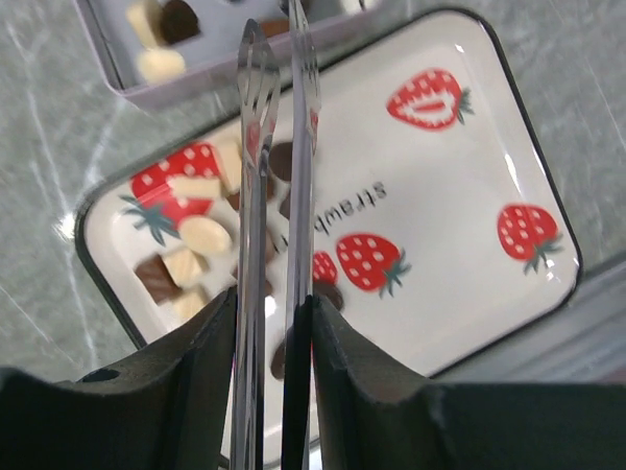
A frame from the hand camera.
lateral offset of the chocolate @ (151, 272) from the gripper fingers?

About 10.0 cm to the left.

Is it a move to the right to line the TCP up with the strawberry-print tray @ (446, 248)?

Yes.

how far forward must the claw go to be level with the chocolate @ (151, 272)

About 10.2 cm, forward only.

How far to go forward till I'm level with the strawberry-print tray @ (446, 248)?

14.0 cm or so.

